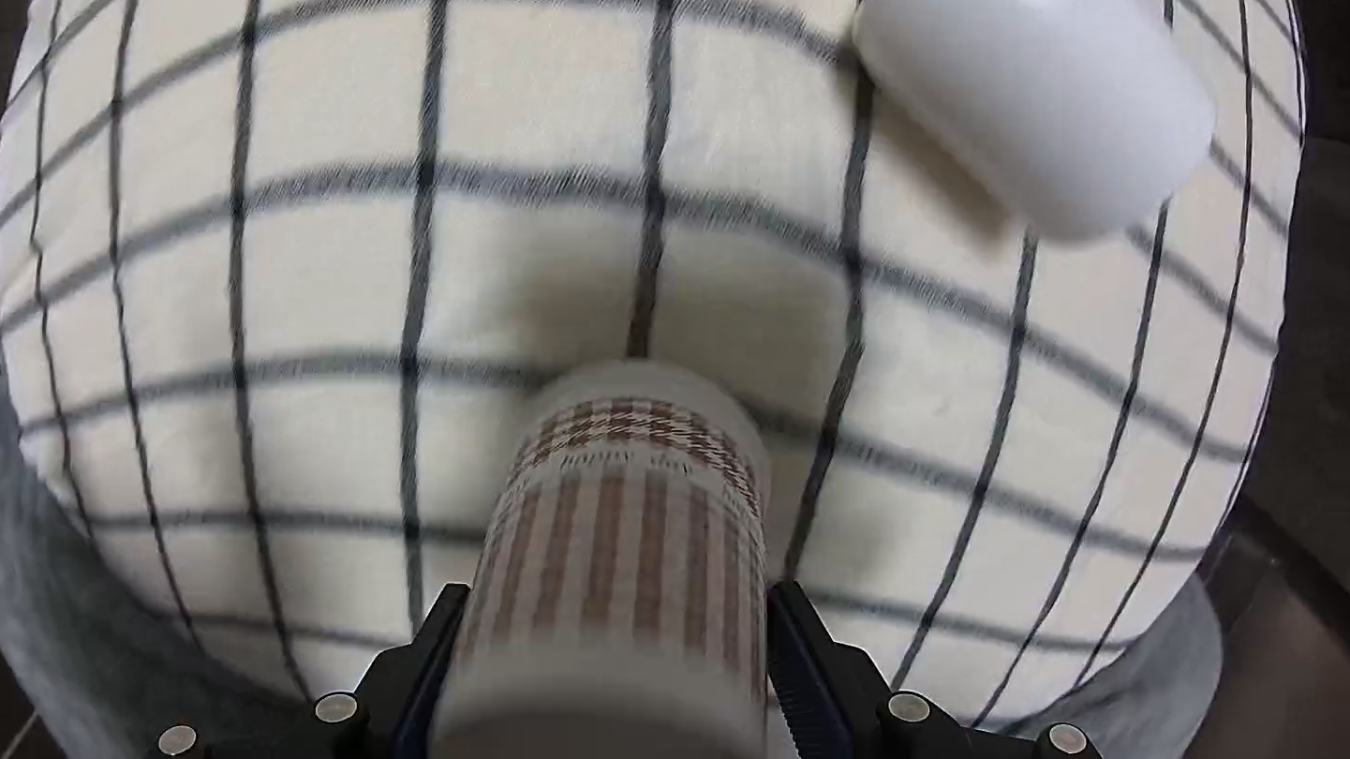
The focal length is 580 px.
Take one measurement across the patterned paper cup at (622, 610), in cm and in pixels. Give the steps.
Physical span ≈ 5.1 cm
Opposite edges: (467, 609), (763, 612)
Span in the image = √((763 - 467)² + (612 - 609)²) = 296 px
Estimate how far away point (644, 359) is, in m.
0.14
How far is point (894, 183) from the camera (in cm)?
11.4
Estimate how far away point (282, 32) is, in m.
0.10
